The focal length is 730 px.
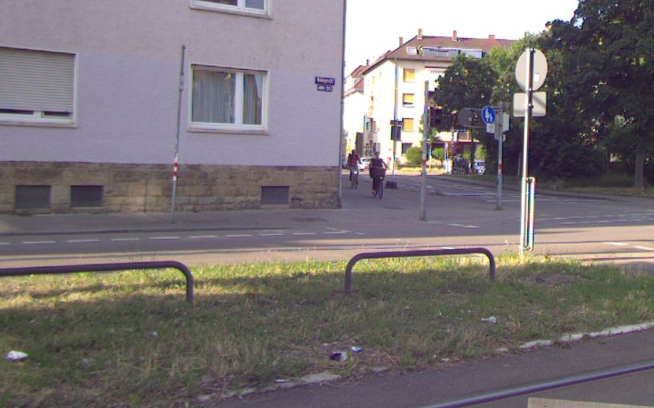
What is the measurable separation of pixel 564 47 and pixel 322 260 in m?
29.9

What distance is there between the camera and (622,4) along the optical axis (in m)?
32.5

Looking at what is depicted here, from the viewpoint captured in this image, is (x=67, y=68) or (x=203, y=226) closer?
(x=203, y=226)

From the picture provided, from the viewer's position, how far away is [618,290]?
24.1ft

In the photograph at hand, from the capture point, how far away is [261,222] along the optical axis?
16.0 meters

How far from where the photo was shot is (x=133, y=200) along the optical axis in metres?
17.7

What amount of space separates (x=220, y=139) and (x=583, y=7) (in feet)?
72.8

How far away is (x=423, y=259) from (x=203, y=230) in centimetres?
585

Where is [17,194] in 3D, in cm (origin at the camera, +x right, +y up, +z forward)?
(-664, 22, 1674)

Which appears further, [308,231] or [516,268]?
[308,231]

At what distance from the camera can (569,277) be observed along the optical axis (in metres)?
8.28

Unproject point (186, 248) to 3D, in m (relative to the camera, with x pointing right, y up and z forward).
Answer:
(-2.01, -0.62, 11.05)

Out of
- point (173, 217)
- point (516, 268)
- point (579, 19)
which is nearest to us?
point (516, 268)

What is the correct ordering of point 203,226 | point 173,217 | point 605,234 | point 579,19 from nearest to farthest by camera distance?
point 605,234
point 203,226
point 173,217
point 579,19

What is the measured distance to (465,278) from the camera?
7.86 metres

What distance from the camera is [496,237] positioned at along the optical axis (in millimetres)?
12884

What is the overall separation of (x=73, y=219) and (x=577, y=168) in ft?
107

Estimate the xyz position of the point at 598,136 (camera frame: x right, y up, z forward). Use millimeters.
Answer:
(17820, 4265, 46081)

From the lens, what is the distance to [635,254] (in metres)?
10.4

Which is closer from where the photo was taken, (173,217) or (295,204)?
(173,217)

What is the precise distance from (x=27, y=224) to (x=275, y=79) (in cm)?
709

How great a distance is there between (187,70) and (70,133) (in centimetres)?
308

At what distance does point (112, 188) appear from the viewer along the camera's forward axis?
17.4 m
